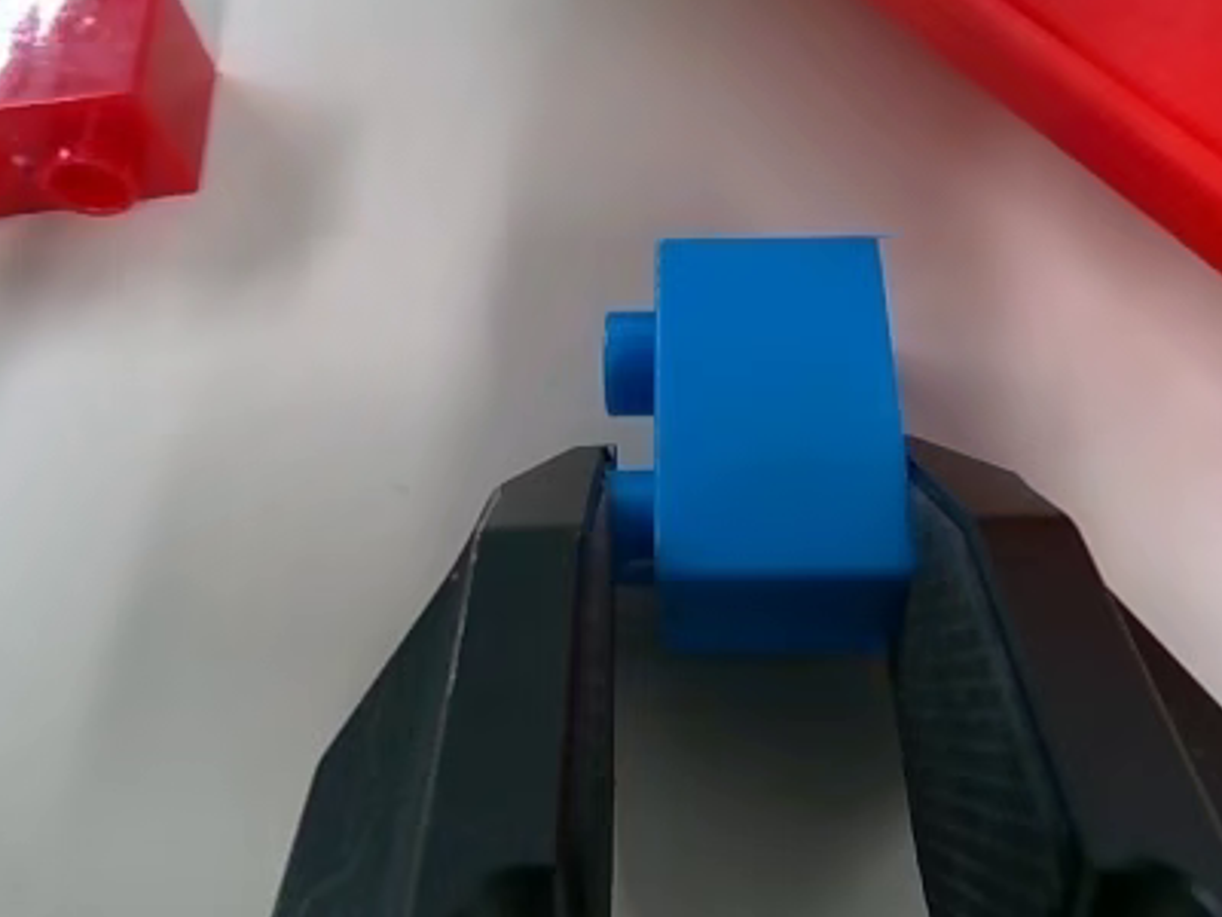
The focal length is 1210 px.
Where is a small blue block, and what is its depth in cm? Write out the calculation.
Location: (777, 444)
Edges: (742, 240), (773, 652)
Apparent size = √((773 − 742)² + (652 − 240)²) = 413 px
True size ≈ 3.1 cm
Distance = focal length × true size ÷ apparent size = 1210 × 3.1 ÷ 413 = 9.1 cm
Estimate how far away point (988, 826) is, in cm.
6.7
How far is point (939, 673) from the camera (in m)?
0.08
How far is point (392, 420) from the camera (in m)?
0.12
